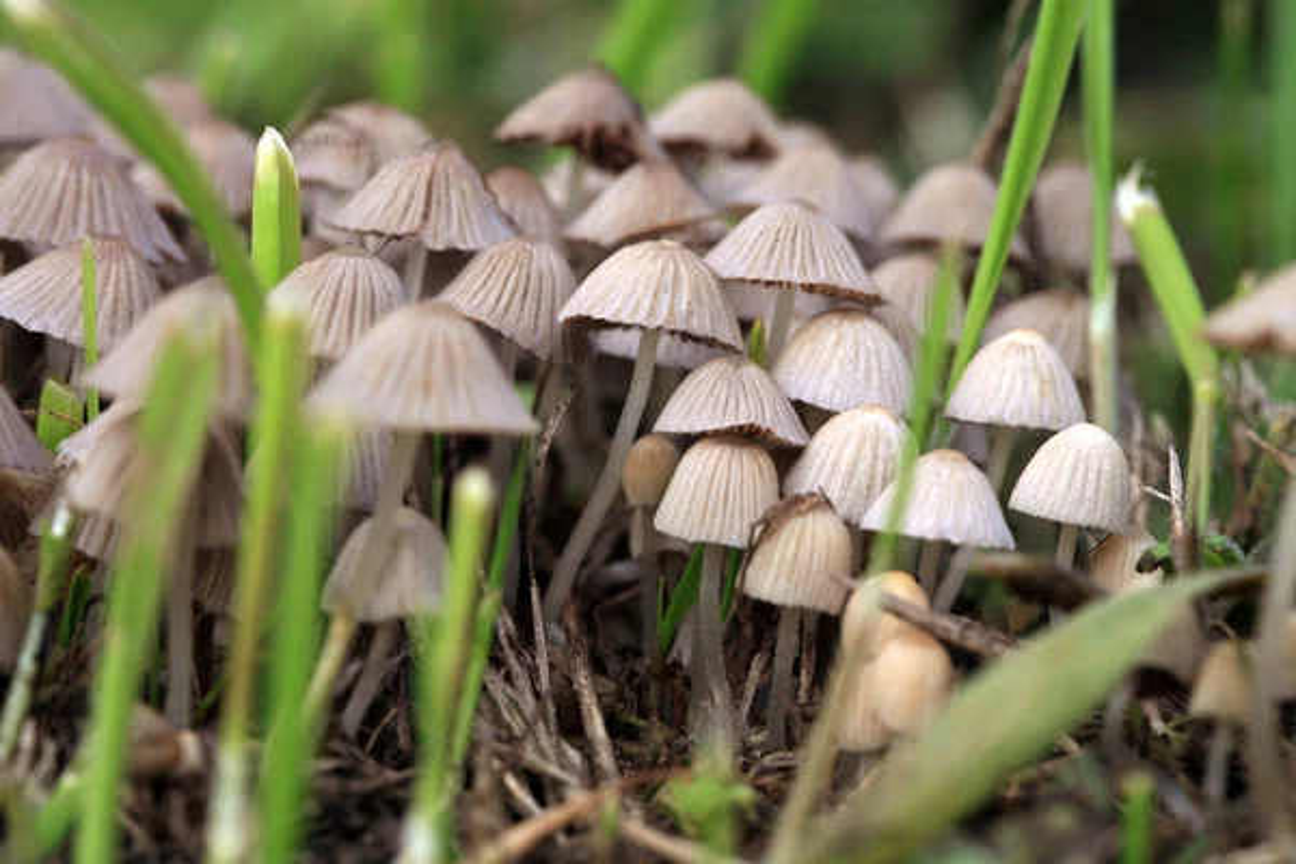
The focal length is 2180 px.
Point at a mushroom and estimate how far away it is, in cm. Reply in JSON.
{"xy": [649, 309], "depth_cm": 17.2}
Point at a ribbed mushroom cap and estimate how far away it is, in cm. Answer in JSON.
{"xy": [424, 376], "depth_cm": 14.7}
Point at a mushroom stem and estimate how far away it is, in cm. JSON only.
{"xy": [603, 478], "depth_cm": 18.4}
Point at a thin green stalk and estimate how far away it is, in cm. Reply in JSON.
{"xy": [89, 322], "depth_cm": 16.7}
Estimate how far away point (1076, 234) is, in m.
0.234
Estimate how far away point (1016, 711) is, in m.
0.134
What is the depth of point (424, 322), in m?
0.149
